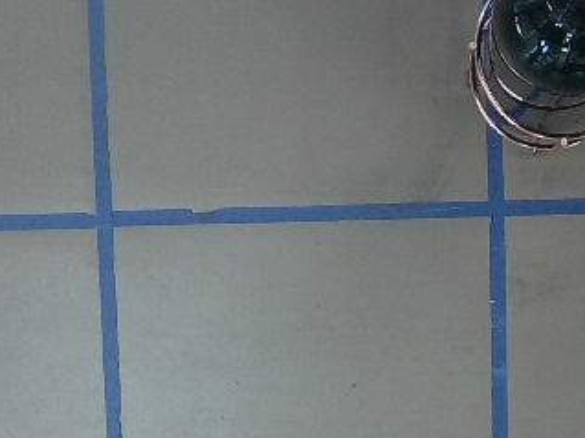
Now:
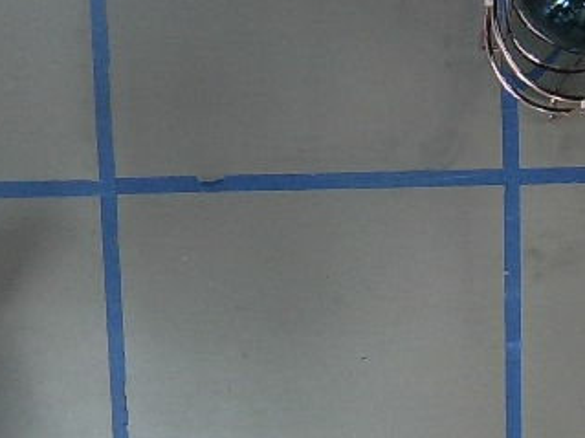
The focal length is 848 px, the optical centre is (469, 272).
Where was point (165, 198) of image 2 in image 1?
[161, 231]
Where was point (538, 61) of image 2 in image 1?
[520, 99]
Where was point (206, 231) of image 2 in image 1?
[200, 263]
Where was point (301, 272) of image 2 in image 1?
[293, 301]
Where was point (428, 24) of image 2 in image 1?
[415, 63]
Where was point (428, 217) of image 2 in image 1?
[416, 247]
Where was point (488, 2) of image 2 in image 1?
[472, 45]
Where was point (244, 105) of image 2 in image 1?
[238, 140]
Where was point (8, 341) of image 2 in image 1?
[5, 371]
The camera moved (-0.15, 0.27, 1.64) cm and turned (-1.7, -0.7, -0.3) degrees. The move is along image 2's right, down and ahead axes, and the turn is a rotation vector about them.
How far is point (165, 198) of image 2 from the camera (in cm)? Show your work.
In image 1: (161, 231)
Lens distortion: small
Corrected for the turn = (161, 231) rotated by (1.7, 0.7, 0.3) degrees = (172, 204)
Disparity in x = 172 - 165 = 7 px, too small to triangulate
Estimated depth ≈ 51.3 cm
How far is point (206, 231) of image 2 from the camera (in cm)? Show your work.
In image 1: (200, 263)
Lens distortion: small
Corrected for the turn = (200, 263) rotated by (1.7, 0.7, 0.3) degrees = (211, 237)
Disparity in y = 237 - 231 = 6 px, too small to triangulate
Estimated depth ≈ 51.5 cm
